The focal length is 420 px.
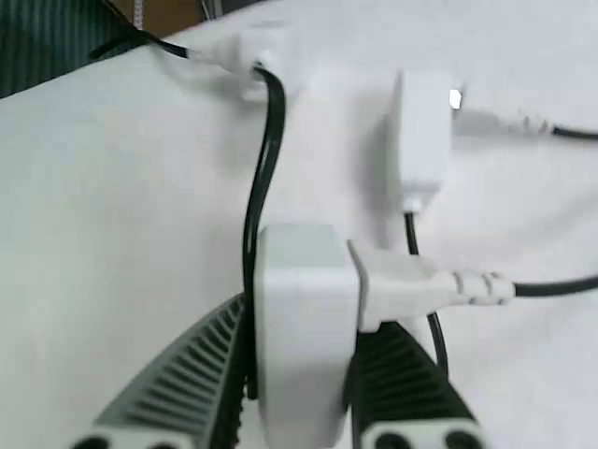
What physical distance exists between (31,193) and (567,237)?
0.839 feet

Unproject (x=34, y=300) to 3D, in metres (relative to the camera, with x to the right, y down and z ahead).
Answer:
(-0.128, 0.040, 0.212)

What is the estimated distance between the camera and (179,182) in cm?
20.8

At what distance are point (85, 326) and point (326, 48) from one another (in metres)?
0.175

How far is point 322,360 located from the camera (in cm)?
10.5

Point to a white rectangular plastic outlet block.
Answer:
(299, 271)

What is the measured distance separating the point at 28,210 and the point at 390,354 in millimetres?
210

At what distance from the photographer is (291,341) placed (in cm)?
10.3

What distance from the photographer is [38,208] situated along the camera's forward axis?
226mm

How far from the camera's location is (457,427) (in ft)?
0.261

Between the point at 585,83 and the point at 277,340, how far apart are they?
0.553ft

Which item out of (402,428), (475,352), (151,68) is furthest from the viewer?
(151,68)

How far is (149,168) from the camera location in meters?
0.214

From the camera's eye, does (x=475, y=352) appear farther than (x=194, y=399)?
Yes

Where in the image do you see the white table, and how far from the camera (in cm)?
(92,207), 21.6 cm

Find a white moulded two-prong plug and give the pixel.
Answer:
(410,281)

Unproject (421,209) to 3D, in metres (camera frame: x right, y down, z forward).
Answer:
(0.053, -0.004, 0.172)

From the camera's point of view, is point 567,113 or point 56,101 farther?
point 56,101

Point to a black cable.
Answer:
[262, 159]

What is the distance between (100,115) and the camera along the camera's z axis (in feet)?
0.757

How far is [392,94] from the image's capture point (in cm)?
19.6
